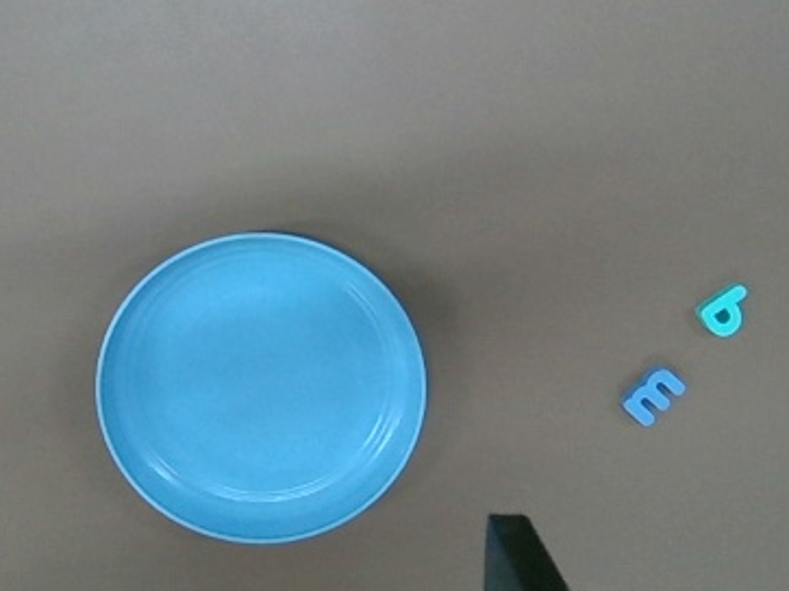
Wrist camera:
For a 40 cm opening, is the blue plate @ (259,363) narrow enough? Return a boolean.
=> True
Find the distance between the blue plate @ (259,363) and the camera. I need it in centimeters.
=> Roughly 52.2 cm.
